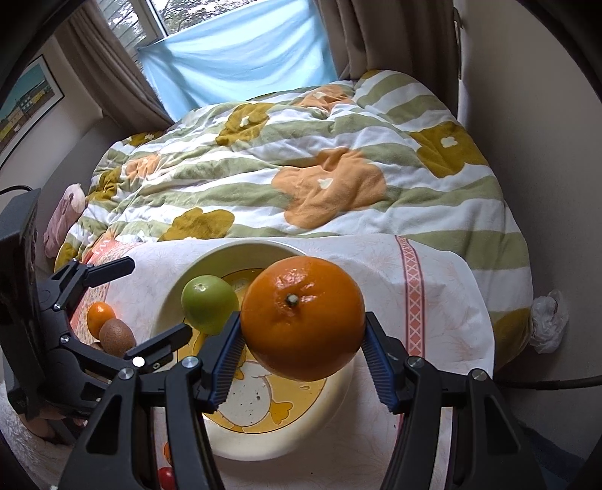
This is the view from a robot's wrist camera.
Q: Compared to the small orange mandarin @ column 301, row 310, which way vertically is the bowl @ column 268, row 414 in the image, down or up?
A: down
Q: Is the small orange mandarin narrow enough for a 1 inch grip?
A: no
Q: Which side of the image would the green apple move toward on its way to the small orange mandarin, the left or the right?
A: right
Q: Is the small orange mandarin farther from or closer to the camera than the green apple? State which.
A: closer
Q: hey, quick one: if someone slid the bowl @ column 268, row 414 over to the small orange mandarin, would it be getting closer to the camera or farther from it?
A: closer
